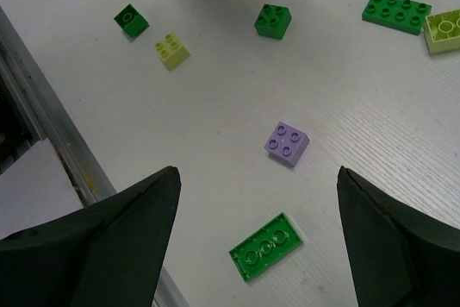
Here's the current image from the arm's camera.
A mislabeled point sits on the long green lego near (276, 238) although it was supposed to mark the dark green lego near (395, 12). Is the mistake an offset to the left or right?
left

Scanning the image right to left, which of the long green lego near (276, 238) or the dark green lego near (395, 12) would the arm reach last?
the long green lego

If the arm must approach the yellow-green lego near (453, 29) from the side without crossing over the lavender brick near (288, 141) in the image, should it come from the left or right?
right

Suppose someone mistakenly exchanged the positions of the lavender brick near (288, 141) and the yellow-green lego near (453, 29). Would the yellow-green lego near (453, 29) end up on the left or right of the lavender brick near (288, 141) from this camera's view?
left

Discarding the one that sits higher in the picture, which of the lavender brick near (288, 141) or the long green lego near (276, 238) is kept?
the long green lego

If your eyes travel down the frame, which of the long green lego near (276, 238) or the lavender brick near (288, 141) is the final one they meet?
the long green lego

